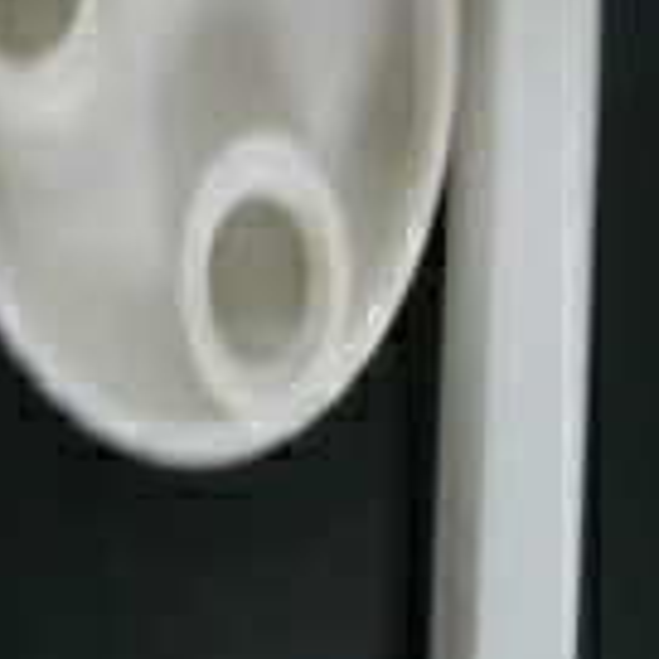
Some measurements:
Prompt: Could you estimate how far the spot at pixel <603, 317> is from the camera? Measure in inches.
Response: Around 7.3in

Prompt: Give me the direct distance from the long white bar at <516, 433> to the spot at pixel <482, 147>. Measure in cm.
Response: Around 3.3cm

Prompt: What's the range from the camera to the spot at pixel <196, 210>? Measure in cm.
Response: Around 15.8cm

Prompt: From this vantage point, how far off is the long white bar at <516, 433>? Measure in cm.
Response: Around 15.4cm

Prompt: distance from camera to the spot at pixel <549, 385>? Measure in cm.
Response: Around 15.5cm

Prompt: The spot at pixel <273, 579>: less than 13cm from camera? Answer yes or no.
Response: No

